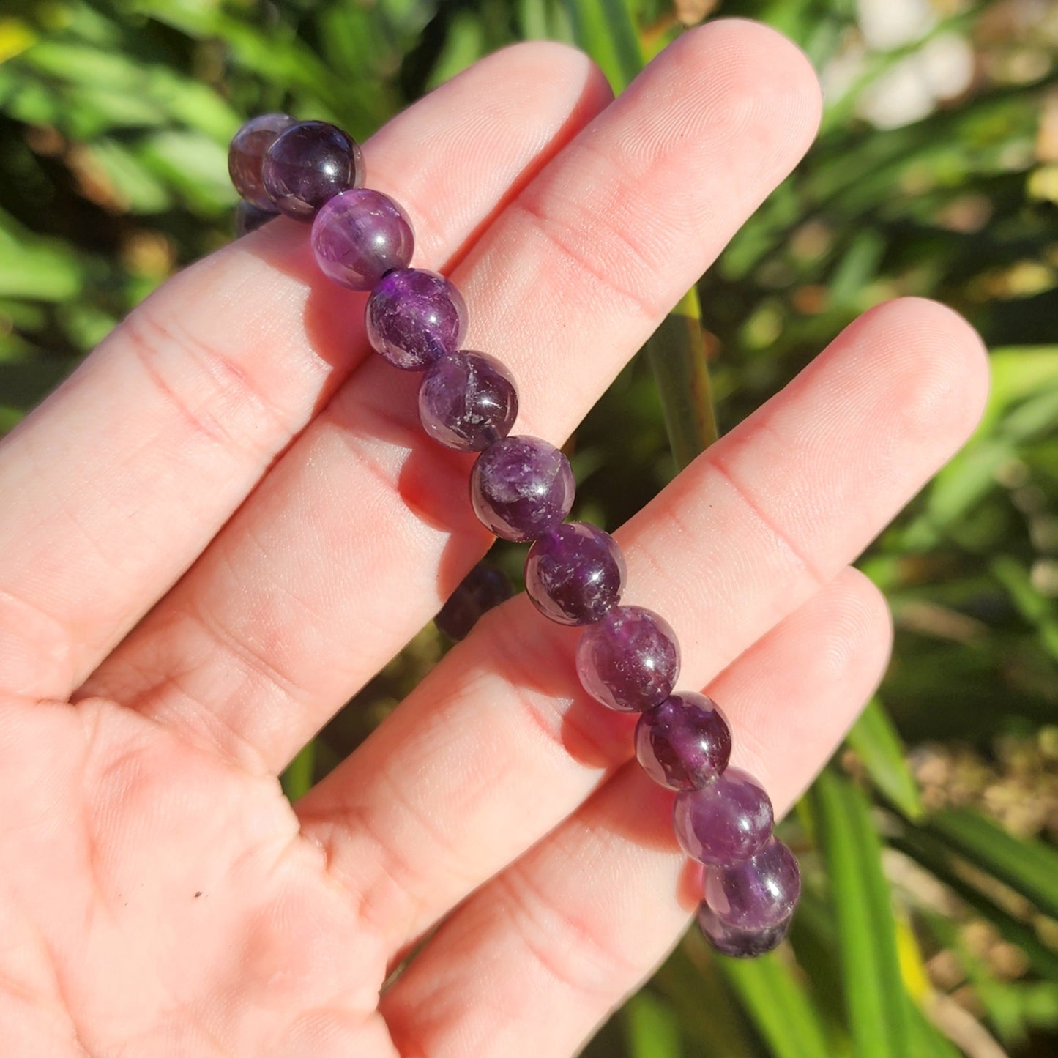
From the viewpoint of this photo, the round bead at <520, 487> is 4 inches away.
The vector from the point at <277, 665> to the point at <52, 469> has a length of 1 inch.
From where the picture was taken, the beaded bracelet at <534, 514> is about 4 inches away.
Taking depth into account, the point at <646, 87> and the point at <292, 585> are 2 inches apart.
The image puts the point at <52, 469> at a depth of 4 inches.
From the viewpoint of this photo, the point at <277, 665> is 5 inches away.
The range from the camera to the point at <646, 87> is 5 inches.
